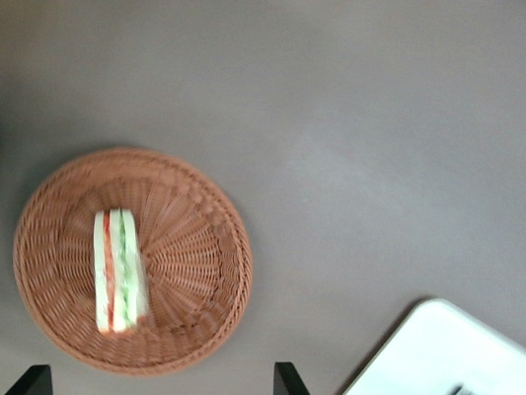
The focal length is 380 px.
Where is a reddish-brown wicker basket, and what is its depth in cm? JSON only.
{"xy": [190, 296], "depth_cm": 52.4}
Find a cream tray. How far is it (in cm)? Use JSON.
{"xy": [416, 366], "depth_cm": 56.6}
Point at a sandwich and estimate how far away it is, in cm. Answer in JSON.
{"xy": [118, 270], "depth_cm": 44.2}
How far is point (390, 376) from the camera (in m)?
0.570
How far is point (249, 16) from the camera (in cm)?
44.6
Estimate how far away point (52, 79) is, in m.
0.463
